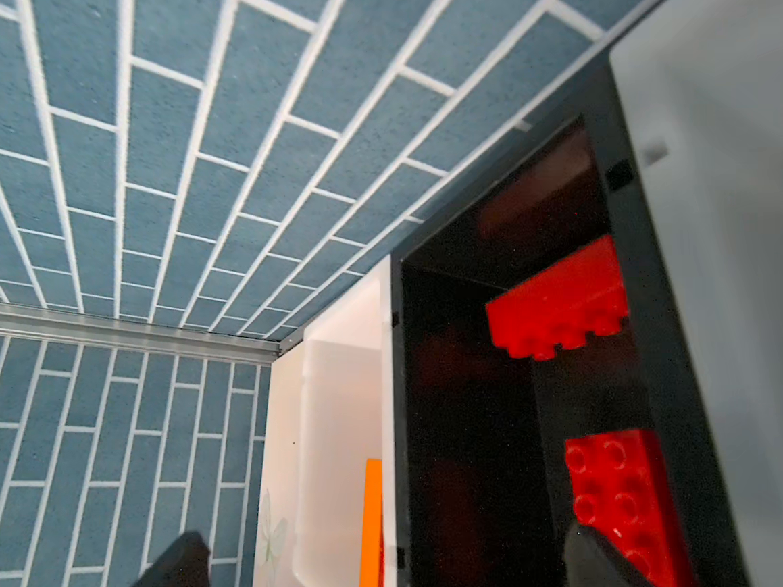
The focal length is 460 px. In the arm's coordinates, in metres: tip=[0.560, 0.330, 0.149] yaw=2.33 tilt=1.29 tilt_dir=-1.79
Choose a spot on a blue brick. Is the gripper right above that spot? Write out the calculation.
Blue brick: pixel (267, 44)
Going straight down, the gripper lands at: (557, 545)
Gap right in the picture ~ -0.063 m
Gap up in the picture ~ 0.201 m
Picture right, in the arm's axes = (cos(yaw), sin(yaw)) = (cos(2.33), sin(2.33)) = (-0.688, 0.725)
Picture up, in the arm's axes = (-sin(yaw), cos(yaw)) = (-0.725, -0.688)
Move = gap right * picture right + gap up * picture up = -0.063 * (-0.688, 0.725) + 0.201 * (-0.725, -0.688) = (-0.102, -0.184) m
Target = tip + move = (0.560, 0.330) + (-0.102, -0.184) = (0.458, 0.146) m
Length of the move = sqrt((-0.102)**2 + (-0.184)**2) = 0.210 m
Lined up (within 0.02 m)? 0.210 >= 0.02, so no
